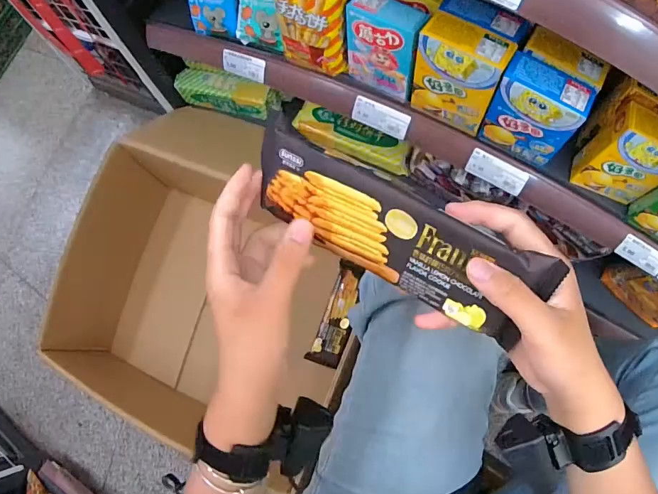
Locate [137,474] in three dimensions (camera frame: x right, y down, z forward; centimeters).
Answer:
(-49.6, 51.5, 88.8)

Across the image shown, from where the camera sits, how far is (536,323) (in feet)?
0.696

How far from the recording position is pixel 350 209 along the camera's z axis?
0.265 meters

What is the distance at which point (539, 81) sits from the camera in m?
0.366

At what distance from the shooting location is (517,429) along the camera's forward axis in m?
0.261

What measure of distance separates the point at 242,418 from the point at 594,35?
355 mm

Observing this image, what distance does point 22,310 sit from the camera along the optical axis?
97.6 centimetres

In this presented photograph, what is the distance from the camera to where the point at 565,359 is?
21.3cm

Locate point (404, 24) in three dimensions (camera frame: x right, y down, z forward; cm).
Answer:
(6.7, -23.6, 41.6)

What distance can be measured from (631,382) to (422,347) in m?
0.311

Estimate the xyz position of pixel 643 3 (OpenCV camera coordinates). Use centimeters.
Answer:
(19.7, -17.6, 20.7)

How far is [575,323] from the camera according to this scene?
0.718ft

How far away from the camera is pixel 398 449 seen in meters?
0.394

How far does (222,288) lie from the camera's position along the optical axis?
274mm
